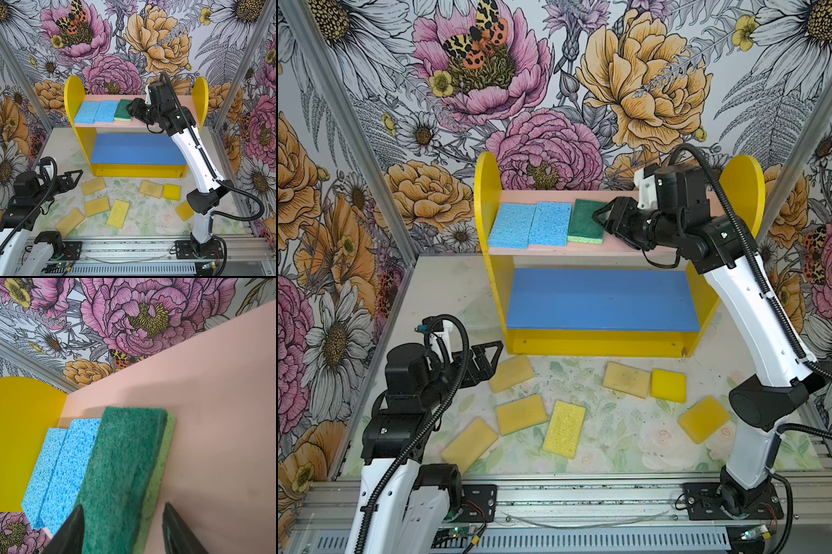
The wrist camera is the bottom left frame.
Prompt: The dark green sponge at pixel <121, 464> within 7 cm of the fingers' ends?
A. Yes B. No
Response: A

